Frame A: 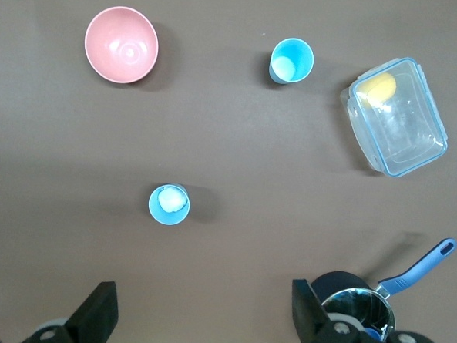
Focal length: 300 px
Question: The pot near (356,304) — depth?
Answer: As far as I can tell, the pot near (356,304) is 61.9 centimetres from the camera.

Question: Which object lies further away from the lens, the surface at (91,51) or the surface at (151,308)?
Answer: Depth comparison of the surface at (91,51) and the surface at (151,308): the farther is the surface at (151,308).

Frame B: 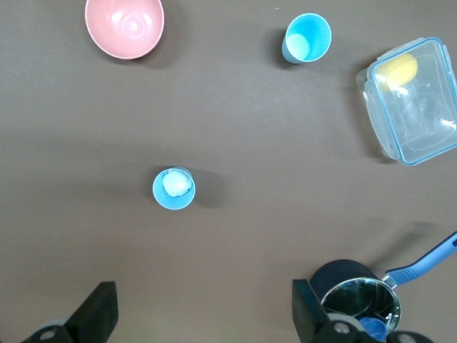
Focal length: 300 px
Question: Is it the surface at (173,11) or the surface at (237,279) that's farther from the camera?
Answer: Of the surface at (173,11) and the surface at (237,279), the more distant from the viewpoint is the surface at (237,279).

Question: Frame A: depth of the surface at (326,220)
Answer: The range from the camera to the surface at (326,220) is 65.9 centimetres.

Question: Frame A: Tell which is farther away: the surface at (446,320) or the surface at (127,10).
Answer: Comparing how far the surface at (446,320) and the surface at (127,10) are from the camera, the farther is the surface at (446,320).

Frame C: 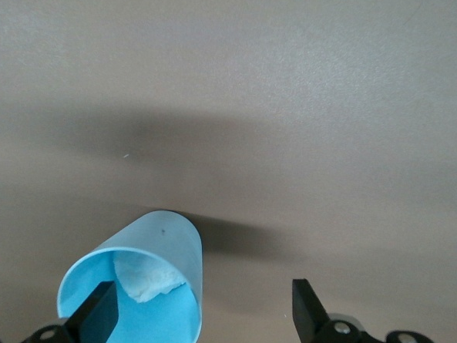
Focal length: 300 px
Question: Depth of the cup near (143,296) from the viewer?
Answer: The camera is separated from the cup near (143,296) by 21.0 centimetres.

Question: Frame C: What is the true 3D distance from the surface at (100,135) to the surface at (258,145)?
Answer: The distance separating the surface at (100,135) and the surface at (258,145) is roughly 11.9 centimetres.

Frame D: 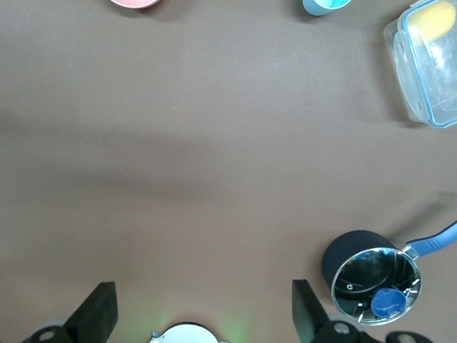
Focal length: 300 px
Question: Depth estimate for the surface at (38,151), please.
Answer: Seen from the camera, the surface at (38,151) lies at a depth of 59.7 centimetres.

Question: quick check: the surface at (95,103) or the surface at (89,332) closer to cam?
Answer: Looking at the surface at (95,103) and the surface at (89,332), what sits nearer the lens is the surface at (89,332).

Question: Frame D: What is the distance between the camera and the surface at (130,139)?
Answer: The scene depth at the surface at (130,139) is 58.9 centimetres.

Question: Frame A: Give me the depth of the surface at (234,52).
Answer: The scene depth at the surface at (234,52) is 60.8 centimetres.

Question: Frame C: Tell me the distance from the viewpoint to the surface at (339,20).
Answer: In camera coordinates, the surface at (339,20) has a depth of 19.7 centimetres.

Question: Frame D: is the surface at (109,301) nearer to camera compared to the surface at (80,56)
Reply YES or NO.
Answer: YES

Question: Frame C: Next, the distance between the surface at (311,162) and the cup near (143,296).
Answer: Taking depth into account, the surface at (311,162) and the cup near (143,296) are 15.5 centimetres apart.

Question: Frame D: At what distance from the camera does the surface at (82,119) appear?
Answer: The scene depth at the surface at (82,119) is 58.0 centimetres.

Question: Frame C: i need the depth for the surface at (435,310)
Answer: Along the camera's viewing axis, the surface at (435,310) is 24.1 centimetres out.

